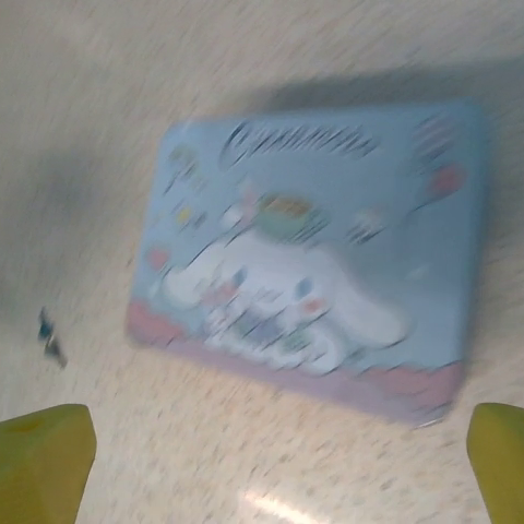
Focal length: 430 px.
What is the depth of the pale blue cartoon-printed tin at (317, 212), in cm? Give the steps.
Real span ≈ 12.6 cm
Endpoints: (288, 386), (335, 110)
Span in pixels = sqrt((335 - 288)^2 + (386 - 110)^2) = 280 px
Depth = focal length * real span / span in pixels = 430 * 12.6 / 280 = 19.4 cm
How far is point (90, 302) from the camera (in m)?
0.369
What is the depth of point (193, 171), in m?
0.231
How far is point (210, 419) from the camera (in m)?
0.292
